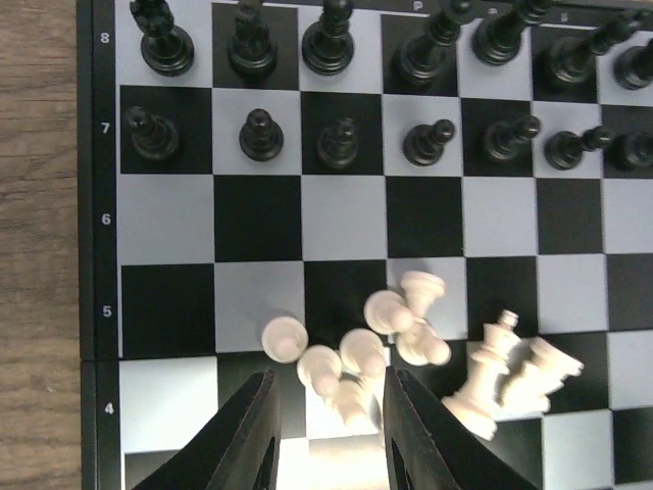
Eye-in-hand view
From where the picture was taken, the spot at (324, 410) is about 14.7 cm away.
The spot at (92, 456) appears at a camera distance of 13.6 cm.
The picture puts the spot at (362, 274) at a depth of 15.0 cm.
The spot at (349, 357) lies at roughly 14.1 cm from the camera.
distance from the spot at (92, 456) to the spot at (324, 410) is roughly 8.1 cm
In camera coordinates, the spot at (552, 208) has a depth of 16.2 cm.
